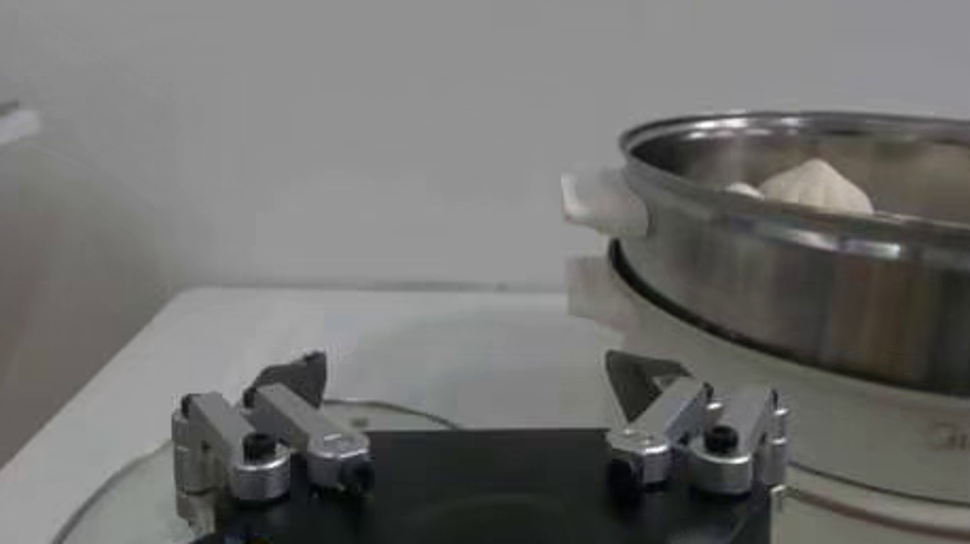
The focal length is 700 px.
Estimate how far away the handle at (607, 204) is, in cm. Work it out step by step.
Real size ≈ 4.4 cm
Opposite edges: (564, 204), (644, 204)
Apparent size = 644 - 564 = 80 px
Distance = focal length * real size / apparent size = 700 * 4.4 / 80 = 38.5 cm
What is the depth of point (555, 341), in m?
0.649
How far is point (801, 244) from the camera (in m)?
0.297
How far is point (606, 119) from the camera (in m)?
0.707
